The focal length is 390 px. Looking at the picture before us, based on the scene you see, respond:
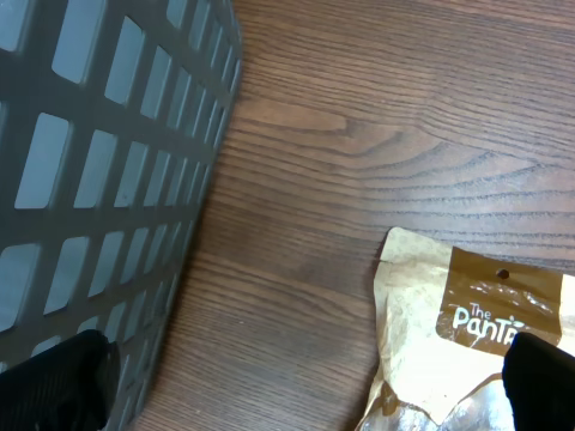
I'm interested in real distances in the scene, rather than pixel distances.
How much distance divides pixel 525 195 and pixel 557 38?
106 mm

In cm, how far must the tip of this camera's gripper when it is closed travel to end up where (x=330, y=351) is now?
19.9

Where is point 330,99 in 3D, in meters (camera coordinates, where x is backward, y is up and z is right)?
(-0.280, 0.083, 0.031)

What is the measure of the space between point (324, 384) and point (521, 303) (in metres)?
0.145

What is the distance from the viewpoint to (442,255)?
26.1 cm

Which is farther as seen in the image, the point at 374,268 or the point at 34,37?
the point at 374,268

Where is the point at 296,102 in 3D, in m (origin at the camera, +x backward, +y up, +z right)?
(-0.284, 0.083, 0.007)

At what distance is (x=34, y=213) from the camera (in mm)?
128

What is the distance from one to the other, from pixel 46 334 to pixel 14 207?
5.8 cm

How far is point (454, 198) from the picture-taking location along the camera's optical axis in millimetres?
264

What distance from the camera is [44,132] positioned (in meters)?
0.122

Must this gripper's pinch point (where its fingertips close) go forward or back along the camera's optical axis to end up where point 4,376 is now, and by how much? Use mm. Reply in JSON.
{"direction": "back", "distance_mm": 25}

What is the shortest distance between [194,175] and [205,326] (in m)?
0.119

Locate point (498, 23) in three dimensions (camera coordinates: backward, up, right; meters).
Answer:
(-0.258, 0.131, 0.144)

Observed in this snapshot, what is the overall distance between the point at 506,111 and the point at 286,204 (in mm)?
163

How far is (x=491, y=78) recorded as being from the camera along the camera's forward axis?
0.259m

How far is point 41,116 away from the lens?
119 millimetres

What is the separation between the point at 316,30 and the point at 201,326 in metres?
0.236

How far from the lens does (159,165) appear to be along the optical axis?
199 millimetres

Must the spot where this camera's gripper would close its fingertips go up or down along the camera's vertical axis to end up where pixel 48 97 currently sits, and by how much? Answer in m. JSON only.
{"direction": "up", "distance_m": 0.070}

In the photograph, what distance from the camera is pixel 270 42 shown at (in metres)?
0.288

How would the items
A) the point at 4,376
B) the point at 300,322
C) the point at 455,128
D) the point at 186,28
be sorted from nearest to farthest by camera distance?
1. the point at 4,376
2. the point at 186,28
3. the point at 455,128
4. the point at 300,322

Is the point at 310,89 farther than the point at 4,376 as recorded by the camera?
Yes

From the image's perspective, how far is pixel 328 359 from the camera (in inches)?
11.06

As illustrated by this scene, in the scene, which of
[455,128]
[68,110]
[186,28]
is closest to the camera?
[68,110]

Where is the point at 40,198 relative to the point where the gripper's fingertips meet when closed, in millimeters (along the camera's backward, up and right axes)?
(-33, 40, -82)

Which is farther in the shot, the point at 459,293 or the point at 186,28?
the point at 459,293
